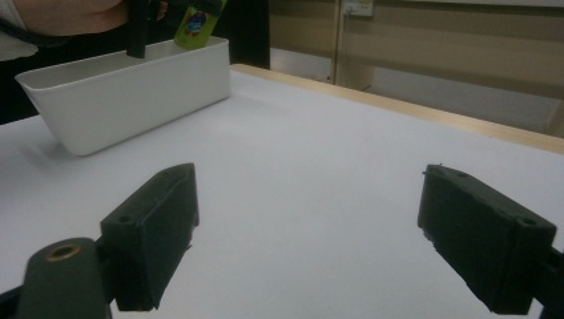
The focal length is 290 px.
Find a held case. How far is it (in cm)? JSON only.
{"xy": [194, 21], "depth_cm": 44.0}
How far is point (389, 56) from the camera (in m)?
1.709
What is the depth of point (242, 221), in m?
0.273
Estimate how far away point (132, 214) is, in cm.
6.4
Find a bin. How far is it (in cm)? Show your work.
Pixel: (135, 100)
Edges: (41, 116), (229, 75)
Apparent span = √((229 - 41)² + (116 - 75)²) = 192 px
Real span ≈ 26.1 cm
Depth = focal length · real span / apparent span = 290 · 26.1 / 192 = 39.4 cm
